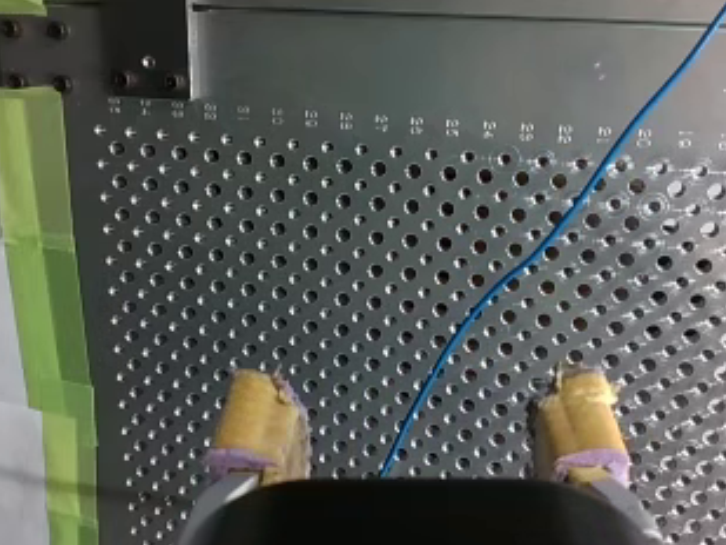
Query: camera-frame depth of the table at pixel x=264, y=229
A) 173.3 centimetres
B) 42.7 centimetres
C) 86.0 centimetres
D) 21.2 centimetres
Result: B) 42.7 centimetres
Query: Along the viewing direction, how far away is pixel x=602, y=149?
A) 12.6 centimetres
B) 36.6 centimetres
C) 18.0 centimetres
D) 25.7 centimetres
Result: B) 36.6 centimetres
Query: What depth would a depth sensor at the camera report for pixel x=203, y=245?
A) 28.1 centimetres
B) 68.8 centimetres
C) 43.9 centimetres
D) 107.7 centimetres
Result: C) 43.9 centimetres
